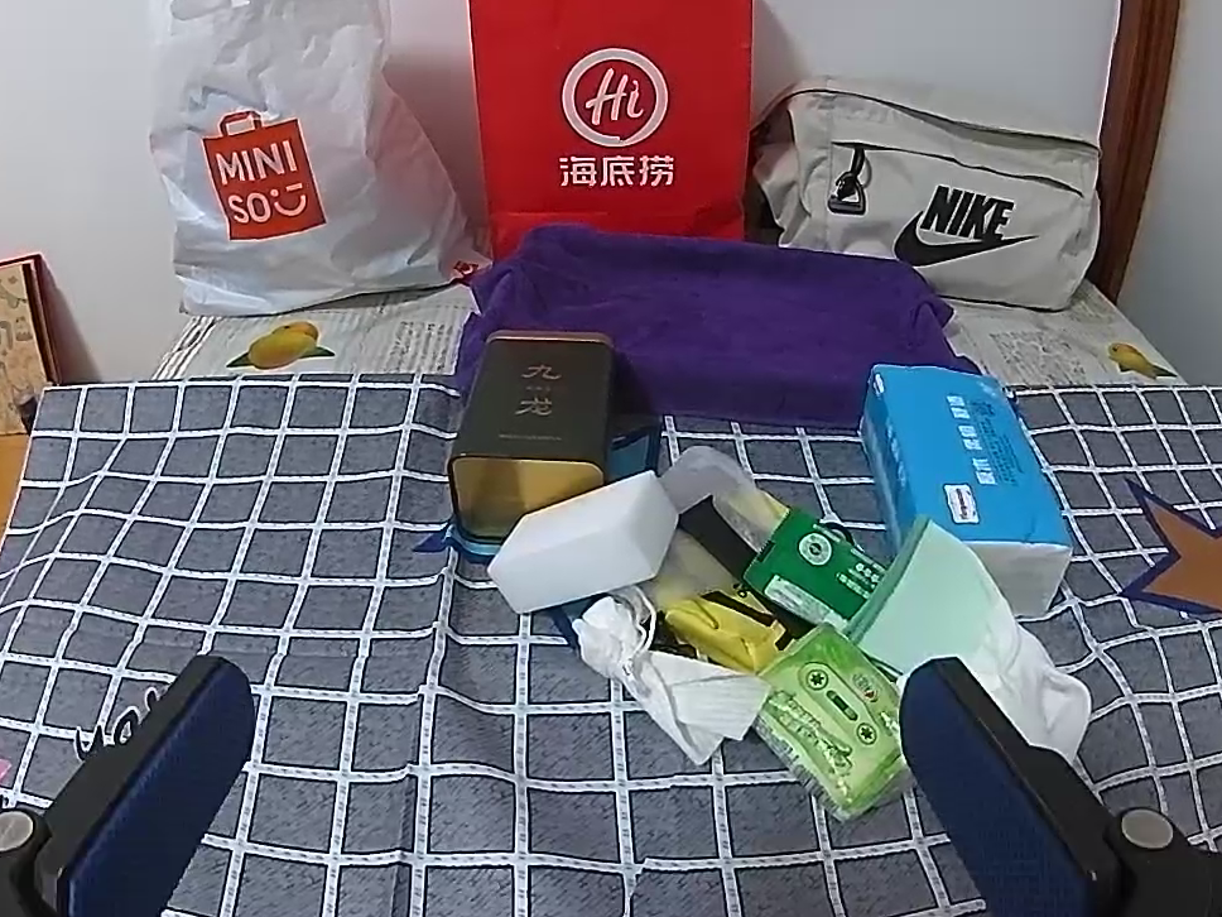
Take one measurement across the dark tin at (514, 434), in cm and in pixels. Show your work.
Physical size ≈ 7.9 cm
Endpoints: (458, 431), (610, 441)
Size in pixels = √((610 − 458)² + (441 − 431)²) = 152 px
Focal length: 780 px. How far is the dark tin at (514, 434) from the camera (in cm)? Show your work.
Depth = focal length × physical size ÷ size in pixels = 780 × 7.9 ÷ 152 = 40.5 cm
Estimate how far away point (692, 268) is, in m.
0.643
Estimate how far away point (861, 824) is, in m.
0.284
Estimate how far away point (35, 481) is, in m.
0.457
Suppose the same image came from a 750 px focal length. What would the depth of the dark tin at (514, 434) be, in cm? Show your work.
Depth = focal length × physical size ÷ size in pixels = 750 × 7.9 ÷ 152 = 39.0 cm
